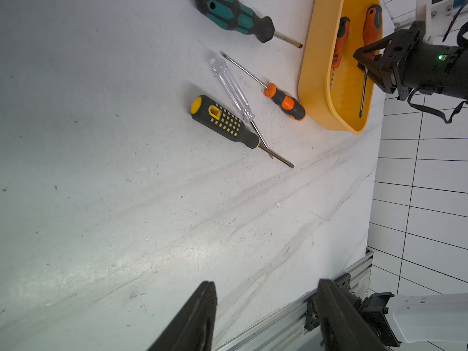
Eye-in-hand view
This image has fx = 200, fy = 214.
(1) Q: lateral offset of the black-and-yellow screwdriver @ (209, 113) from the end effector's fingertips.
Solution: left: 5.3 centimeters
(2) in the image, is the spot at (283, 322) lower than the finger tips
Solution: yes
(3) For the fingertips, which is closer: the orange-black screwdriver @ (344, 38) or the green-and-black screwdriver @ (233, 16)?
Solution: the green-and-black screwdriver
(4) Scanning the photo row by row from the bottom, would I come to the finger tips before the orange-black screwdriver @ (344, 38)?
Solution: yes
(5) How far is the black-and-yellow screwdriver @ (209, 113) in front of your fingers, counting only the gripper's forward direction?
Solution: about 14.5 centimeters
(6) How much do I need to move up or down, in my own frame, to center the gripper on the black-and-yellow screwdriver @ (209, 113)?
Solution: up: 5.0 centimeters
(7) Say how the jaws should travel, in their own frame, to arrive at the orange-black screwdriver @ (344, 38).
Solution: right: 15.3 centimeters, then up: 13.6 centimeters, then forward: 37.0 centimeters
